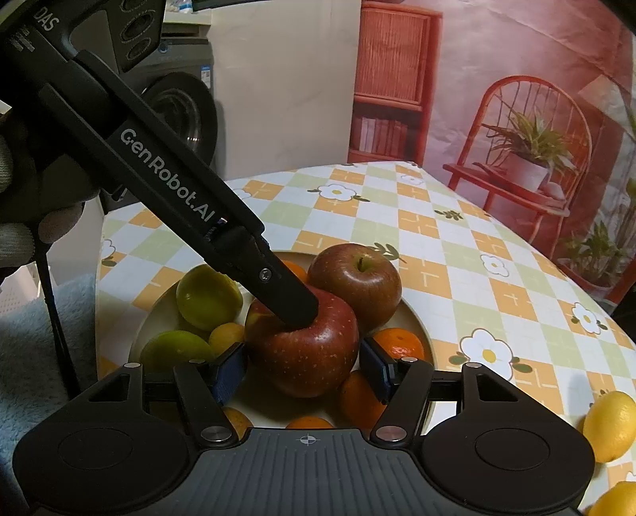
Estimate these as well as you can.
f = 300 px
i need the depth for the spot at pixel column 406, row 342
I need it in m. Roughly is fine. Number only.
0.17
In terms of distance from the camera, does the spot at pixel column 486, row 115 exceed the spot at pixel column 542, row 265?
Yep.
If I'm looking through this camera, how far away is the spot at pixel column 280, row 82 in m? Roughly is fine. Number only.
0.96
